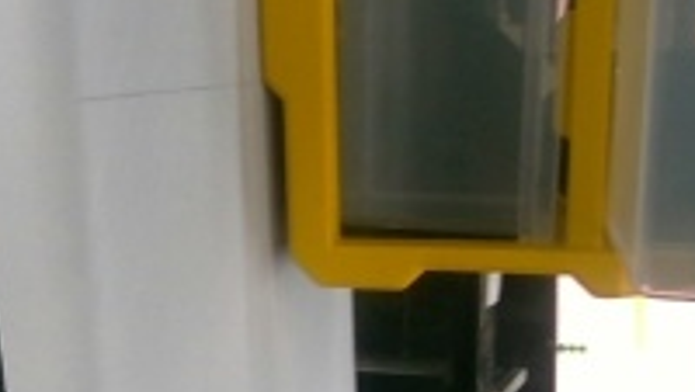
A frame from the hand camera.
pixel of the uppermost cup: not found
